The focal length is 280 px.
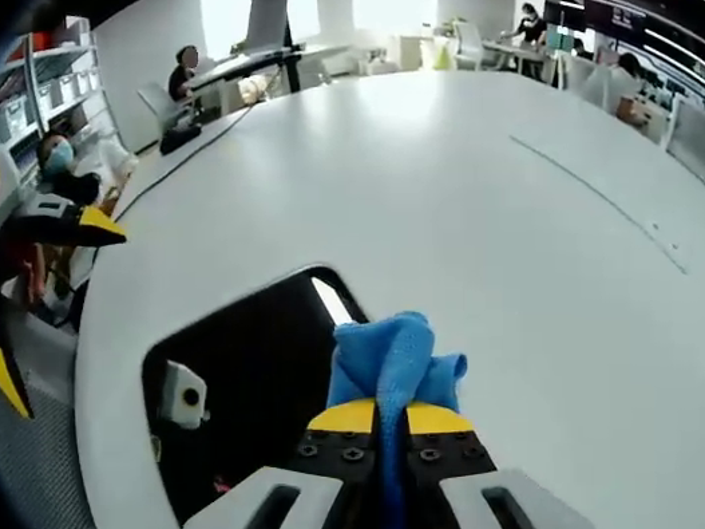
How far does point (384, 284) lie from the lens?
178mm

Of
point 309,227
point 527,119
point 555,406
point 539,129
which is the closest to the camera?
point 555,406

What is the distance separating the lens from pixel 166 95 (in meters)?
1.73

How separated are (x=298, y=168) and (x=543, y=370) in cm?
29.0

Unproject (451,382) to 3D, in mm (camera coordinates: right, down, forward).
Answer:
(43, 52, 111)

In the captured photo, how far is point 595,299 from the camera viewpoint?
14.4 centimetres

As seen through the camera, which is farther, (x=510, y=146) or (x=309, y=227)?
(x=510, y=146)

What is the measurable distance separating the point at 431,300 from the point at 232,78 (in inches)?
31.84

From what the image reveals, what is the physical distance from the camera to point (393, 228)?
8.31 inches

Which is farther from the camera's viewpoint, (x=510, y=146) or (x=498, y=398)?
(x=510, y=146)

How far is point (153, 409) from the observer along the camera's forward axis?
0.13m

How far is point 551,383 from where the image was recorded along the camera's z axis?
0.12m

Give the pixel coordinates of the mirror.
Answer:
(246, 376)

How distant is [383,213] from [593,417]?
0.689 feet

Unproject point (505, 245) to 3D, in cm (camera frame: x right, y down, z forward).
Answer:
(11.3, -1.5, 18.8)

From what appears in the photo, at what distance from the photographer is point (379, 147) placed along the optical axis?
306 millimetres

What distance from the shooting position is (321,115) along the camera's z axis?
41.3 cm

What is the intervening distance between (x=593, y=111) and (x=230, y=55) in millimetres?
2700
